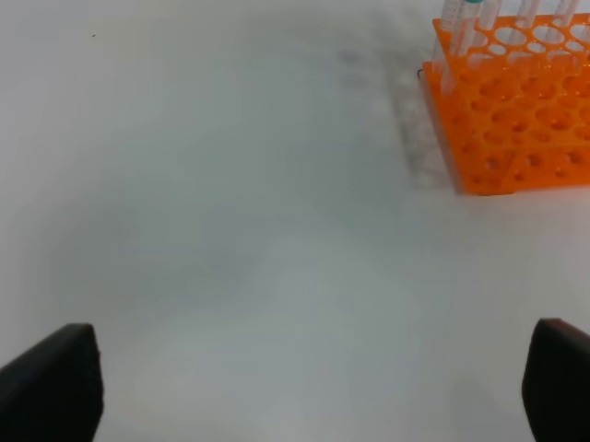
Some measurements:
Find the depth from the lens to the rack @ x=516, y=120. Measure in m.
I'd say 0.385 metres.
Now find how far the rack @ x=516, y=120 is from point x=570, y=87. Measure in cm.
Roughly 5.3 centimetres in a straight line.
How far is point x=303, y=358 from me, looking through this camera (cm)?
About 33.6 centimetres.
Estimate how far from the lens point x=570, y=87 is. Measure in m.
Looks like 0.400 metres.
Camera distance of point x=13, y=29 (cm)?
It's about 54.1 centimetres away.
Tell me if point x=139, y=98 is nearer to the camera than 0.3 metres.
Nope
